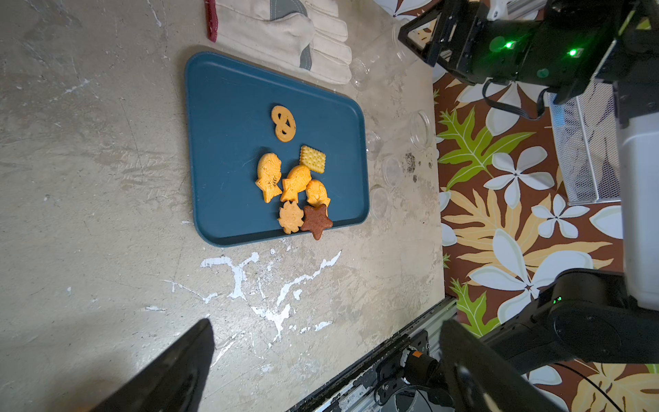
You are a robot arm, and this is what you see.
is the rim-perched star sitting to the right of the fingers? Reply YES or NO. -> NO
The gripper should line up with the tray at (x=221, y=107); which way should it move sideways? -> left
As the frame is displayed, does the tray at (x=221, y=107) sit down or up from the rim-perched star? -> up
Would the gripper's fingertips pass the rim-perched star on a forward move of 11 centimetres? Reply YES or NO. -> NO
